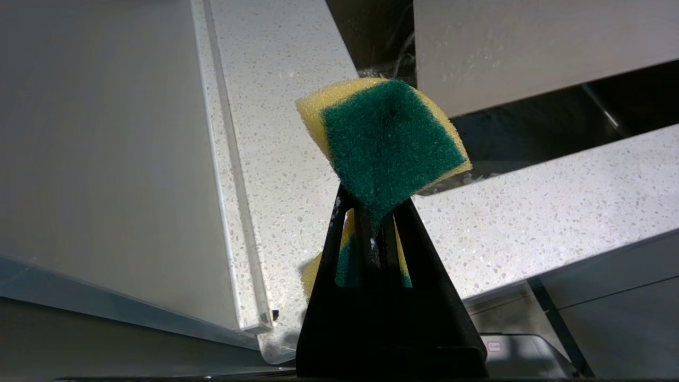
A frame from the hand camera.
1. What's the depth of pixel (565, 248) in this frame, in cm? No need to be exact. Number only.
27
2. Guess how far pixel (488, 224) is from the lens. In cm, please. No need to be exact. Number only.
28
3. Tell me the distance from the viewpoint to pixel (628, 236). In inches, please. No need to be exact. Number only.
11
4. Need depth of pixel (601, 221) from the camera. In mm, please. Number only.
278
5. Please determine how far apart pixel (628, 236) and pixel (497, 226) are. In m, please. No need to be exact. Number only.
0.10
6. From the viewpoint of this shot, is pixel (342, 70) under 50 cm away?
yes
